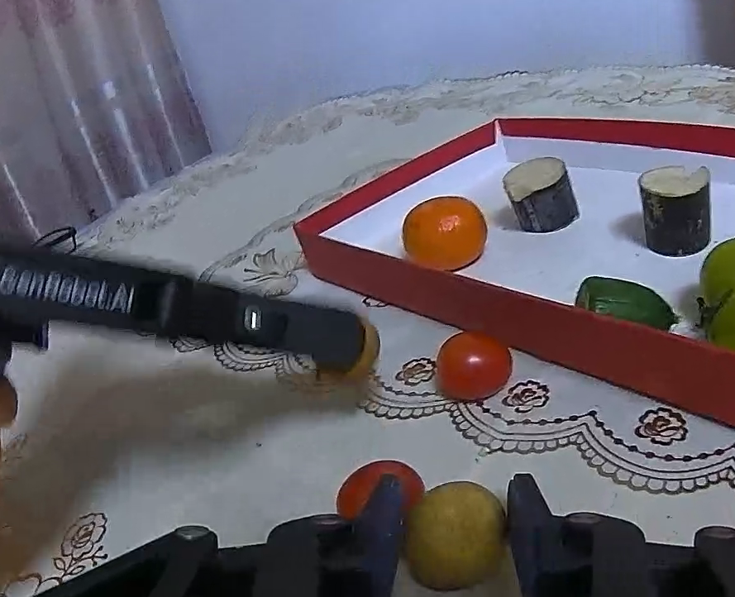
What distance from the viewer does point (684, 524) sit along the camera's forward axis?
0.150 metres

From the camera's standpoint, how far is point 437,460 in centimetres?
20.8

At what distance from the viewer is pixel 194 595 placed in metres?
0.076

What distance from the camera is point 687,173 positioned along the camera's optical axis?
26.3 centimetres

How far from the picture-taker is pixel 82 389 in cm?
35.2

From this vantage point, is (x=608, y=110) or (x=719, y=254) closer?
(x=719, y=254)

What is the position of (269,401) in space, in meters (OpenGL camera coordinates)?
(-0.045, -0.046, -0.276)

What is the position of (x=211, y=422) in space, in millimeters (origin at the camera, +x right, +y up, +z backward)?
(-73, -56, -275)

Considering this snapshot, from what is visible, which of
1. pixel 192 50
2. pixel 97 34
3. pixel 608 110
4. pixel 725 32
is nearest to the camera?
pixel 608 110

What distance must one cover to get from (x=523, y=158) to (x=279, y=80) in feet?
3.293

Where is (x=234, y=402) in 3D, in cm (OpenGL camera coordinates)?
(-6.3, -4.7, -28.3)

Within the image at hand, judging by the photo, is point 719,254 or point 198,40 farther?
point 198,40

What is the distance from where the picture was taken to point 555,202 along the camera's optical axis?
1.026 ft

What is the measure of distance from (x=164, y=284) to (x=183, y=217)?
50.6cm

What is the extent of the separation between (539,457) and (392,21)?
1.078 metres

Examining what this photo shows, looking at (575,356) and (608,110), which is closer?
(575,356)

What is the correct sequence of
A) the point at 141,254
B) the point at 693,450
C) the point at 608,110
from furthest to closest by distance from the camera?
the point at 141,254 → the point at 608,110 → the point at 693,450

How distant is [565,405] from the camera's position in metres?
0.211

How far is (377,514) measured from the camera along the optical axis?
108 millimetres

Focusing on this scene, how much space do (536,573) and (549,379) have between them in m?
0.145

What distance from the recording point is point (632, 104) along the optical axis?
503mm

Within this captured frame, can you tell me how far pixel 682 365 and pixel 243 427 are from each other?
18.0 centimetres

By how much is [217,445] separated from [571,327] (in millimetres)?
154
